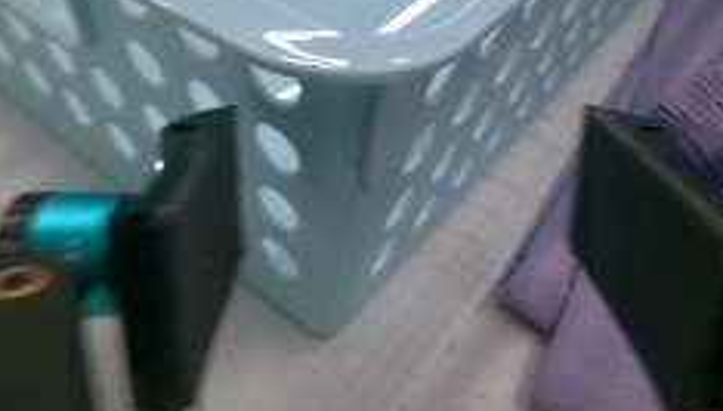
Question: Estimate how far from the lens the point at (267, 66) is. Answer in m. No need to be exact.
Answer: 0.07 metres

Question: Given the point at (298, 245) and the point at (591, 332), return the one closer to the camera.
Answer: The point at (298, 245)

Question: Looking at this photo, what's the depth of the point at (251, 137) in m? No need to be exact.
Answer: 0.09 metres

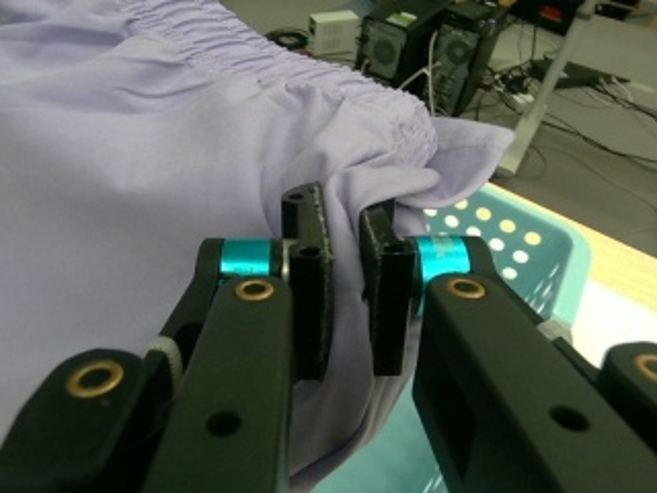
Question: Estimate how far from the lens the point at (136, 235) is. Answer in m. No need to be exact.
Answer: 0.11 metres

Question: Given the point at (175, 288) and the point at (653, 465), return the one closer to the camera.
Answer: The point at (653, 465)

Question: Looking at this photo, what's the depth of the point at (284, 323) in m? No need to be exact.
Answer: 0.07 metres

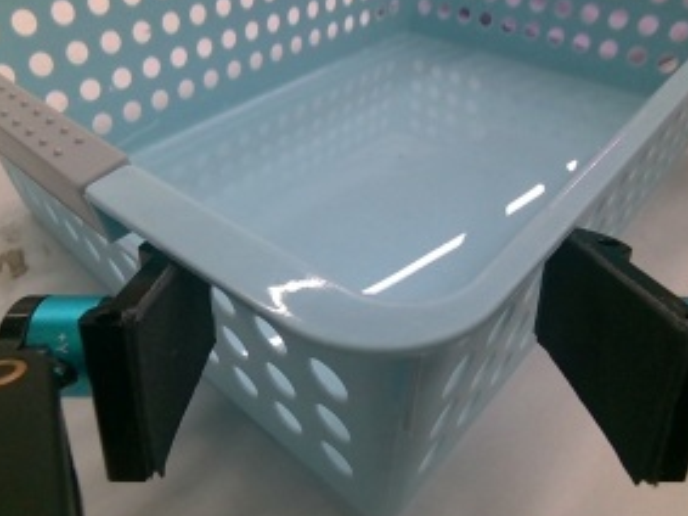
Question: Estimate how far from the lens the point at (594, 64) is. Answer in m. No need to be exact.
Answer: 0.31 metres

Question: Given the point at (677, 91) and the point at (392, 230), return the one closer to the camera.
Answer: The point at (677, 91)

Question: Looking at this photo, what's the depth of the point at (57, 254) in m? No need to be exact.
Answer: 0.20 metres

